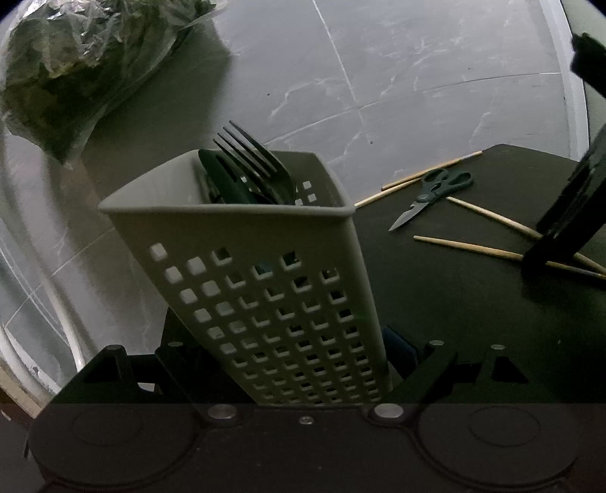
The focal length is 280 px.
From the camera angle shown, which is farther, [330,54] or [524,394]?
[330,54]

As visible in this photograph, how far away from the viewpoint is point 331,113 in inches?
14.21

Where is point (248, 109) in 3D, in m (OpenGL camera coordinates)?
(-0.077, 0.195, -0.326)

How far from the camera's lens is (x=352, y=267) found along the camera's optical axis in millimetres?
94

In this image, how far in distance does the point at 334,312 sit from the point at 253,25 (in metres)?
0.381

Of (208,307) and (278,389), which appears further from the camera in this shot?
(278,389)

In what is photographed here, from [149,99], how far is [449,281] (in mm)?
400

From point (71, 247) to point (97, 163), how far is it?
131mm

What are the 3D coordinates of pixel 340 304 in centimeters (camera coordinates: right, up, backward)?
(1.2, -1.6, -10.2)

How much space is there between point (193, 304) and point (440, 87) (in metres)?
0.507

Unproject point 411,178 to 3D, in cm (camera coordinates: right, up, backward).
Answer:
(16.9, 13.2, -43.0)

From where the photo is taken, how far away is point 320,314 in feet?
0.343

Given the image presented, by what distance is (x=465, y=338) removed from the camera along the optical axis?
182 mm

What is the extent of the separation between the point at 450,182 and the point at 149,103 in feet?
1.435

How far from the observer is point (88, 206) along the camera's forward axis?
300 millimetres

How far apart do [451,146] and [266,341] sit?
0.490 meters

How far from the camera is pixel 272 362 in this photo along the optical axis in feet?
0.380

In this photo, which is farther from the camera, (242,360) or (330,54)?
(330,54)

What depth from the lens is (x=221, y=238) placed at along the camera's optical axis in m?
0.086

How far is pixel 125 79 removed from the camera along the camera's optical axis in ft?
0.610

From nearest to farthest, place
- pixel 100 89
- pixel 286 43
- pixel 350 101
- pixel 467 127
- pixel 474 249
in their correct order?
pixel 100 89
pixel 474 249
pixel 286 43
pixel 350 101
pixel 467 127

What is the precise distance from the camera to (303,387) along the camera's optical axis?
126 millimetres

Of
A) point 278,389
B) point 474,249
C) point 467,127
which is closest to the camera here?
point 278,389
